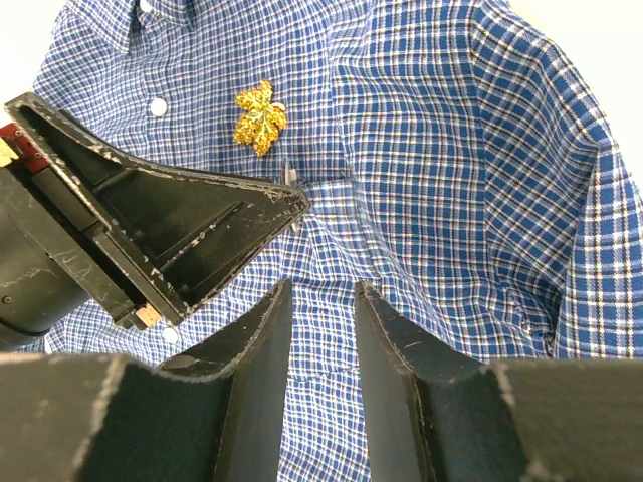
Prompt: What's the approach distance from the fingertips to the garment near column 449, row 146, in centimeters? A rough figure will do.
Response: 5 cm

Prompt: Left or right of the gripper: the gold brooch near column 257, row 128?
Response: left

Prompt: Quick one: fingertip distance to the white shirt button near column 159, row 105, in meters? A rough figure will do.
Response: 0.22 m

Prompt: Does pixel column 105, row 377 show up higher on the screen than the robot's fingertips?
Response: no

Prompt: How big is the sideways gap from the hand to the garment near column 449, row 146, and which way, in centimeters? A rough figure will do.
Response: right by 5 cm

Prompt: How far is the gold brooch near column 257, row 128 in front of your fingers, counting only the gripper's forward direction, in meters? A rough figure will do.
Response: 0.13 m

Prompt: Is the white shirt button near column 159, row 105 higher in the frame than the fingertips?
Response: yes

